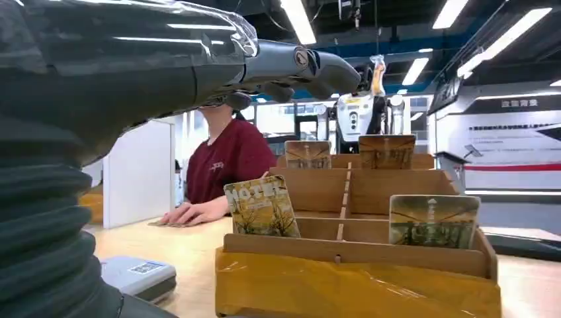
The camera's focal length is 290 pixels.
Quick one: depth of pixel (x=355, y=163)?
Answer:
I'd say 13.3 inches.
